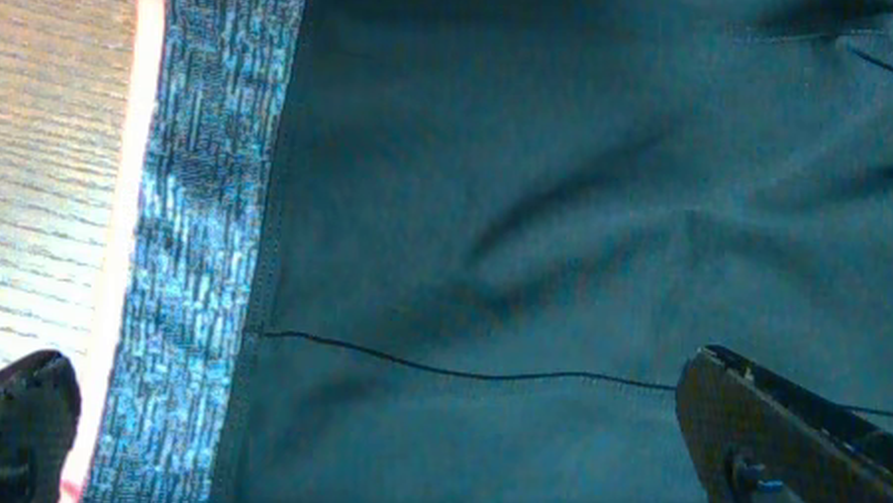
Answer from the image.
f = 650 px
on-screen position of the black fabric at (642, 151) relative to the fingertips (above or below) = above
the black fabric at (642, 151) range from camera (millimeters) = 217
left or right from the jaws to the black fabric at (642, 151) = right
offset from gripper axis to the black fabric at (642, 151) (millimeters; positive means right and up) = [89, -22]
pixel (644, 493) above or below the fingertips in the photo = below
